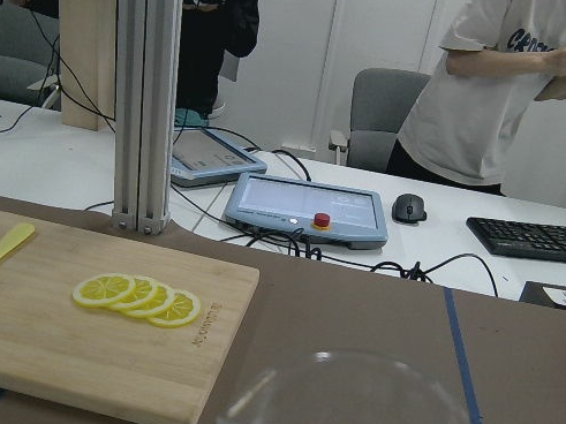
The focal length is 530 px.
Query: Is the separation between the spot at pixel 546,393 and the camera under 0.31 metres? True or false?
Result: false
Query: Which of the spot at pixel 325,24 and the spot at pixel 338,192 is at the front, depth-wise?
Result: the spot at pixel 338,192
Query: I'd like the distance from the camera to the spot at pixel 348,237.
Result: 0.934 metres
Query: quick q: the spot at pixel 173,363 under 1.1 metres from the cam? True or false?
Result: true
